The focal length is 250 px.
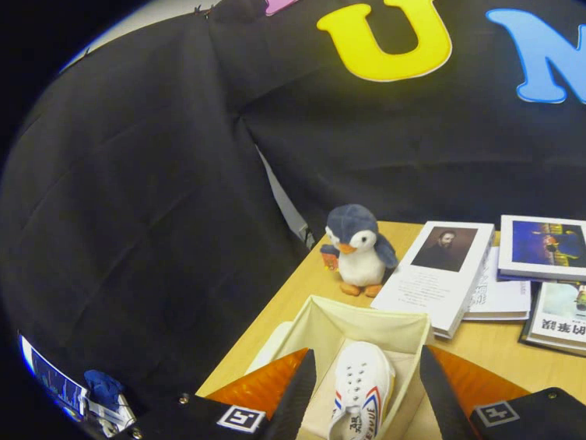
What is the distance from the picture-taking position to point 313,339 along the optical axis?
0.377 meters

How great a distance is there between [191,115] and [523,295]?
1.137 m

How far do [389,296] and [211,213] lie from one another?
73.9cm

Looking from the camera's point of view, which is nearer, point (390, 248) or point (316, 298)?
point (316, 298)

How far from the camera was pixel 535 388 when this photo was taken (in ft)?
0.531

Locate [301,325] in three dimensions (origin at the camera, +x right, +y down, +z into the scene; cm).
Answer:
(0.6, 18.3, 36.1)

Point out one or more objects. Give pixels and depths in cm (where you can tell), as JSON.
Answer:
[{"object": "wooden table", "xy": [584, 389]}, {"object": "penguin plush", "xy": [358, 251], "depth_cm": 46.5}, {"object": "storage box", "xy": [335, 326], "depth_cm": 41.5}]

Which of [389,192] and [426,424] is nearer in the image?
[426,424]

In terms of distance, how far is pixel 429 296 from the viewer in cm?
36.4

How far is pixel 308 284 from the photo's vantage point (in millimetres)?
716

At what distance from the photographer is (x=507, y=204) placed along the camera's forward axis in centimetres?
49.4

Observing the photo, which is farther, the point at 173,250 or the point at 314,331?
the point at 173,250

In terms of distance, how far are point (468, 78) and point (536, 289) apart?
0.533 metres

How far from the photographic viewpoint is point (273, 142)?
3.128 ft

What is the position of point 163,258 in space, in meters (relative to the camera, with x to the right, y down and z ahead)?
(-0.478, 0.133, 0.829)

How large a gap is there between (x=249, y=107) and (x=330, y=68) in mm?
406

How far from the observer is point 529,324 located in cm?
23.8

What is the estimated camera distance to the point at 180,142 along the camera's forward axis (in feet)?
2.776
